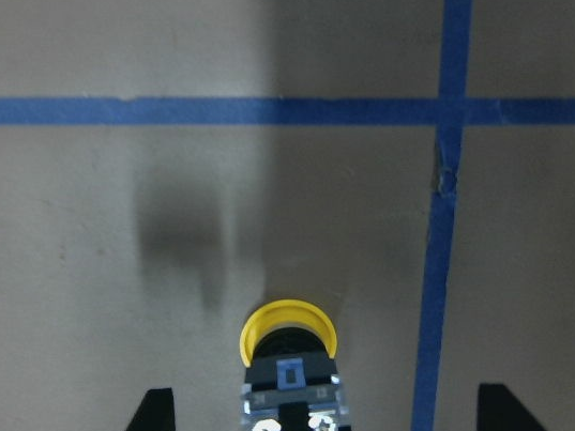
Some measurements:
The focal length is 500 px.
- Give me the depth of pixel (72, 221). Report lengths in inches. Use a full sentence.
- The estimated depth of pixel (72, 221) from the camera is 7.4 inches.
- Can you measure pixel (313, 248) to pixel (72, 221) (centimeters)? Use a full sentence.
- A straight line from pixel (313, 248) to pixel (72, 221) would be 9.3 centimeters long.
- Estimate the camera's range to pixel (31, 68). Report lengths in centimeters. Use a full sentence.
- Measured from the camera, pixel (31, 68) is 17.3 centimeters away.
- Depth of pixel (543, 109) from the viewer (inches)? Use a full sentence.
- Pixel (543, 109) has a depth from the camera of 7.3 inches.
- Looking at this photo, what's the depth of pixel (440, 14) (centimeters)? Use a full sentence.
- The estimated depth of pixel (440, 14) from the camera is 17.6 centimeters.
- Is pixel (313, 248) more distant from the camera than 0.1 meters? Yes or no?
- yes
